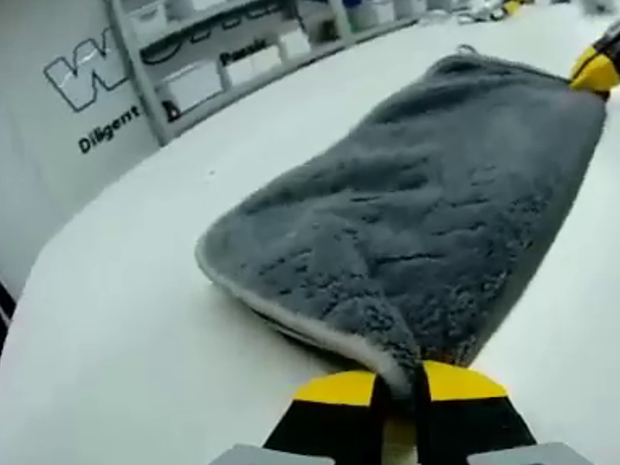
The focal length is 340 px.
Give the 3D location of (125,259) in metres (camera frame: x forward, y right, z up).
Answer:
(0.362, -0.222, -0.033)

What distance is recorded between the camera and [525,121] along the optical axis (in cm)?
19.8

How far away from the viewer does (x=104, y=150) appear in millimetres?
2172

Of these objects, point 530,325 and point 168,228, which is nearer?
point 530,325

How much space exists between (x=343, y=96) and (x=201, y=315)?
1.440 ft

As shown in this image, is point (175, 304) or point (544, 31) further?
point (544, 31)

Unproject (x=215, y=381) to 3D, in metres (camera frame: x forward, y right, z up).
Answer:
(0.166, -0.054, -0.078)

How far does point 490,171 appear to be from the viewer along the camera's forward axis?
0.173 meters

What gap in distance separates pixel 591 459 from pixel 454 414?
0.058 metres

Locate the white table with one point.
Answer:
(113, 362)

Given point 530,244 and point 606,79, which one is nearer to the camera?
point 530,244

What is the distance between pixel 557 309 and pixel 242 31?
3.011m

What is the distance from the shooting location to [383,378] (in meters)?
0.100

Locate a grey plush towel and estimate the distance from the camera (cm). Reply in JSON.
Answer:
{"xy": [420, 192], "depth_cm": 17.6}

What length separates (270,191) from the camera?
0.223 meters

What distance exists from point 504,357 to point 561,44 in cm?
59.5

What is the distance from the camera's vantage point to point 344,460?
62 mm

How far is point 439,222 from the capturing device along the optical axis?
155 mm

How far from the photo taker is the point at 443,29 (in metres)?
0.912
